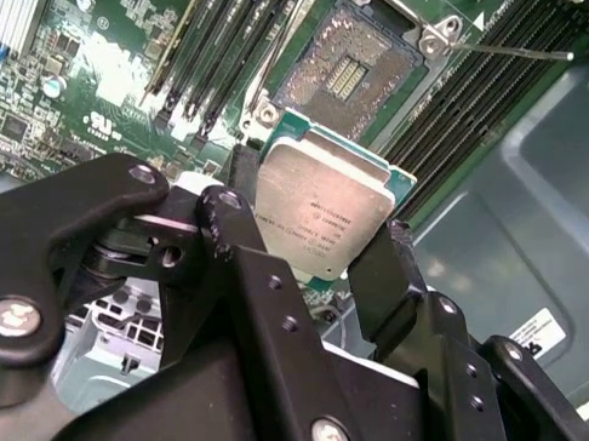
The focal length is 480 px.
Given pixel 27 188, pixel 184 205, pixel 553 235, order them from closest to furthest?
pixel 27 188
pixel 184 205
pixel 553 235

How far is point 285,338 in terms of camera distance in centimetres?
7.5

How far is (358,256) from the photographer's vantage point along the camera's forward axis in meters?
0.156

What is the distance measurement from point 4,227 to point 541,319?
7.47 inches

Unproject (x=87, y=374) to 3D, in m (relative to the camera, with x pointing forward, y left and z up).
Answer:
(0.231, 0.102, -0.076)

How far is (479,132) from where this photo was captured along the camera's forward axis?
10.09 inches

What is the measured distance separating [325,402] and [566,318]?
152 mm

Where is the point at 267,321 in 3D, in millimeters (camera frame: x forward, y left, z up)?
(76, 4, -16)

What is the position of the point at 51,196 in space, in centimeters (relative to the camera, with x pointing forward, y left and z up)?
(8.4, 4.3, 0.4)

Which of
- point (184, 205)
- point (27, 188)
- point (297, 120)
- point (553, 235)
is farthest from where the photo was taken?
point (553, 235)

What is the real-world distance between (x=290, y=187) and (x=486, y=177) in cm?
15.8

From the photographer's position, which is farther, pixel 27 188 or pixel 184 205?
pixel 184 205

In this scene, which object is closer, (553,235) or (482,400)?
(482,400)

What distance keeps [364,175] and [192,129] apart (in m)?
0.135

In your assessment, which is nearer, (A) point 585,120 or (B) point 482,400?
(B) point 482,400

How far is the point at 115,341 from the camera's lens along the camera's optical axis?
232 mm

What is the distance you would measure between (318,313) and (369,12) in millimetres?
187

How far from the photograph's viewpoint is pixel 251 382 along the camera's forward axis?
0.070 m

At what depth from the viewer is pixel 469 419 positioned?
0.267 feet

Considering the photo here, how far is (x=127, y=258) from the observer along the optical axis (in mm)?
101

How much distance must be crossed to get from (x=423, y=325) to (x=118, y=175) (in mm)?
77

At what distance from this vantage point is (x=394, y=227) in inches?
5.90

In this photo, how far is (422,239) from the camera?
286mm
